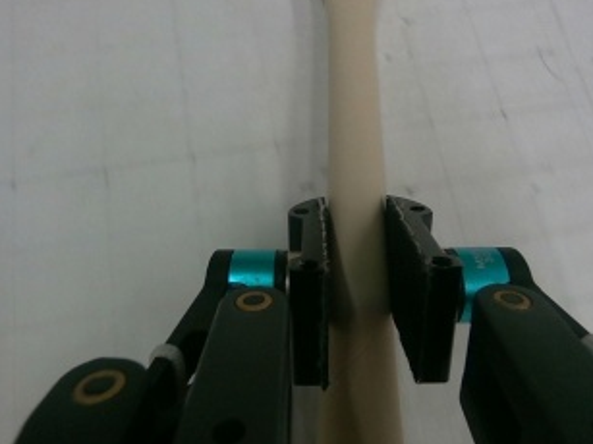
Q1. Report the depth value at pixel (385, 207). Roughly is fine.
A1. 98 millimetres

Q2. From the camera's point of view, is pixel (452, 22) or the handle at pixel (356, 132) farther away?
A2. pixel (452, 22)

Q3. From where this photo was taken, how far away is pixel (586, 190)? Roughly is fine.
A3. 121 millimetres

Q4. Tell me how far into the scene pixel (487, 265) sits, measured from the camera. Roughly is fine.
A4. 73 millimetres

Q5. In the actual world, pixel (385, 207) is how far from the handle at pixel (356, 132)? Roughly is fine.
A5. 25 millimetres

